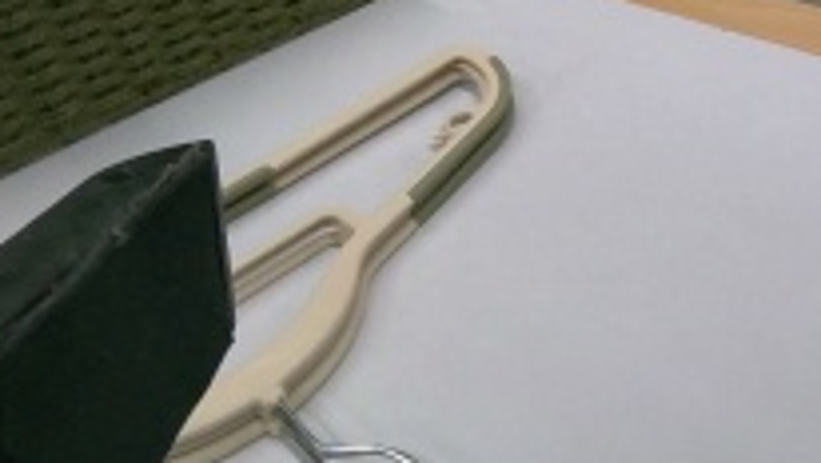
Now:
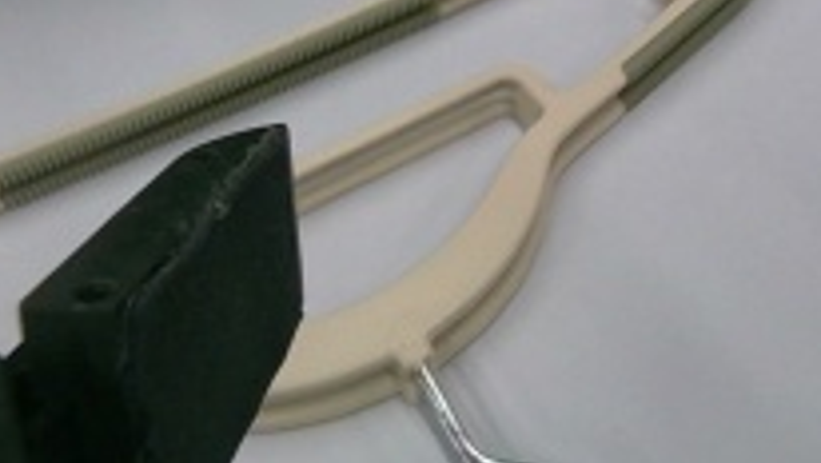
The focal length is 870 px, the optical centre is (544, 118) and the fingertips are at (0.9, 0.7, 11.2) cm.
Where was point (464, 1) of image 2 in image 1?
[295, 176]
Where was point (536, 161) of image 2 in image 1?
[350, 264]
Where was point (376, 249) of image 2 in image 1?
[240, 345]
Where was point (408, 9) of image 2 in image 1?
[252, 187]
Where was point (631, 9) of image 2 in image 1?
[416, 158]
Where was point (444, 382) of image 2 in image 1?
[298, 416]
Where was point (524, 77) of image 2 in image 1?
[339, 214]
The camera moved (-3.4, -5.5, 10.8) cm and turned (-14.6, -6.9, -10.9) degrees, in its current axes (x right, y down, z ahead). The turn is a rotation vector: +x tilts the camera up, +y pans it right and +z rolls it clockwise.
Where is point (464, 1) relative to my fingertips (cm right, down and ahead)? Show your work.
Same point in image 1: (295, 176)
Lens distortion: small
With the camera's turn undone = (295, 176) rotated by (14.6, 6.9, 10.9) degrees = (416, -84)
Parallax in y = -84 - 1 = -85 px
Pixels from centre = -84 - 118 = -202 px
Depth = (focal length * move down - pixels from centre * move ahead) / parallax = (870 * (-5.5) - (-202) * 10.8) / (-85) = (-4785 - (-2181.6)) / (-85) = -2603.4 / (-85) = 30.6 cm
Right of the camera = (x - centre x) * depth / focal length = (464 - 544) * 30.6 / 870 = -2.8 cm
Down from the camera = (y - centre y) * depth / focal length = (1 - 118) * 30.6 / 870 = -4.1 cm
Offset = (right, down, depth) - fingertips = (-2.8, -4.1, 30.6) - (0.9, 0.7, 11.2) = (-3.7, -4.8, 19.4) cm
Would closing now pinch that exact spot? no
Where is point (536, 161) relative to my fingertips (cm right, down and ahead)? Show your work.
Same point in image 1: (350, 264)
Lens distortion: small
With the camera's turn undone = (350, 264) rotated by (14.6, 6.9, 10.9) degrees = (456, 13)
Parallax in y = 13 - 161 = -148 px
Pixels from centre = 13 - 118 = -105 px
Depth = (focal length * move down - pixels from centre * move ahead) / parallax = (870 * (-5.5) - (-105) * 10.8) / (-148) = (-4785 - (-1134)) / (-148) = -3651 / (-148) = 24.7 cm
Right of the camera = (x - centre x) * depth / focal length = (536 - 544) * 24.7 / 870 = -0.2 cm
Down from the camera = (y - centre y) * depth / focal length = (161 - 118) * 24.7 / 870 = 1.2 cm
Offset = (right, down, depth) - fingertips = (-0.2, 1.2, 24.7) - (0.9, 0.7, 11.2) = (-1.1, 0.5, 13.5) cm
Would closing now pinch that exact spot? no
